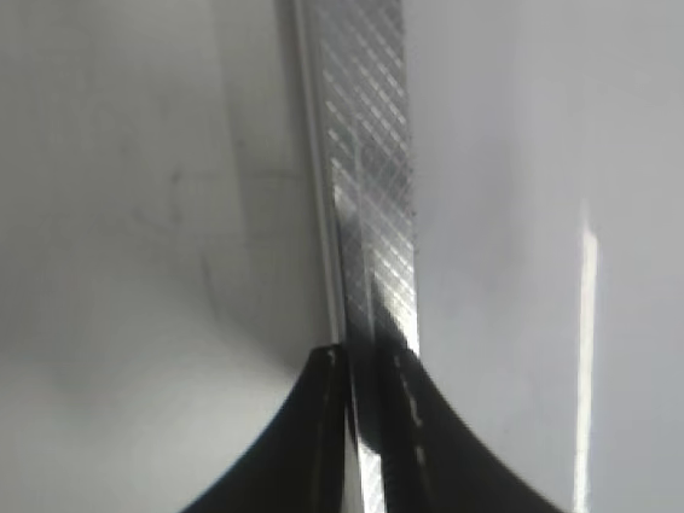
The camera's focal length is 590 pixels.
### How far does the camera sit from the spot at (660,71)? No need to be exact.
about 5in

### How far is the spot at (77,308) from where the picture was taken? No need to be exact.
about 4in

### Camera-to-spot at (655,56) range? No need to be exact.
about 5in

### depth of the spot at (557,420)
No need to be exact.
about 5in

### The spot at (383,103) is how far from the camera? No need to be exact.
about 4in

